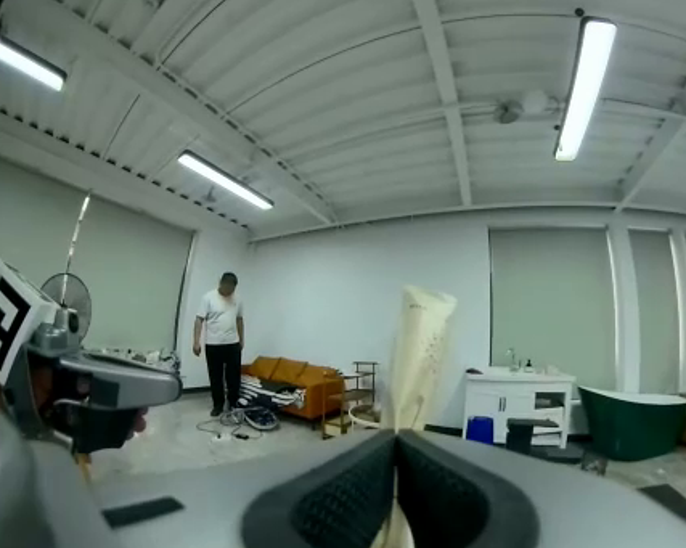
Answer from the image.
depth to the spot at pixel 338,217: 383 centimetres
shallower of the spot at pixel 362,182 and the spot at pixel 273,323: the spot at pixel 362,182
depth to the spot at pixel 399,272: 329 centimetres
